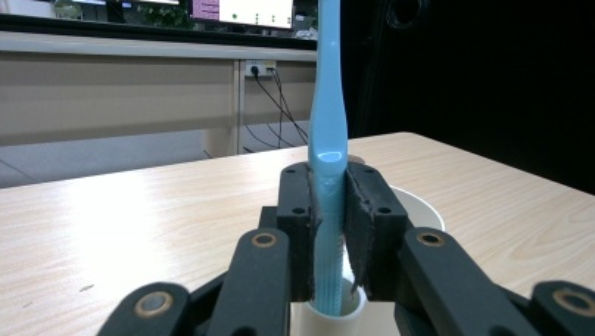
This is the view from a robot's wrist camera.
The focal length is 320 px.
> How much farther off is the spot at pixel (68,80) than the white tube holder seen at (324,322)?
Roughly 1.141 meters.
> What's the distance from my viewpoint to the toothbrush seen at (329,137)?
Roughly 0.087 meters.
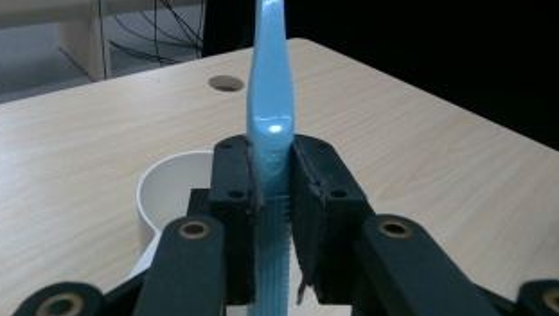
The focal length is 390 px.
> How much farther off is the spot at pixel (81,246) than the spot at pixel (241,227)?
Roughly 0.201 meters.
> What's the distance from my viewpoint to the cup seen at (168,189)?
Roughly 0.229 meters.
